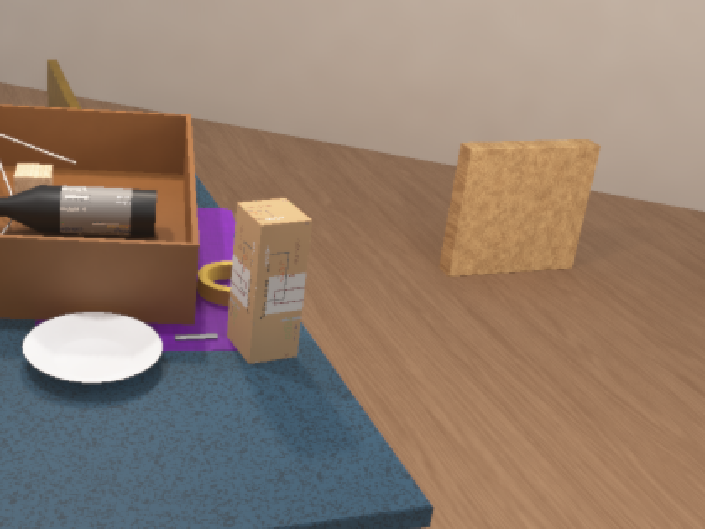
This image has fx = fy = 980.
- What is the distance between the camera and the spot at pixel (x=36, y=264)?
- around 1.25 m
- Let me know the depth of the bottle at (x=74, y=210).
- around 1.49 m
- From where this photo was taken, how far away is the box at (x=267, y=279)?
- around 1.21 m
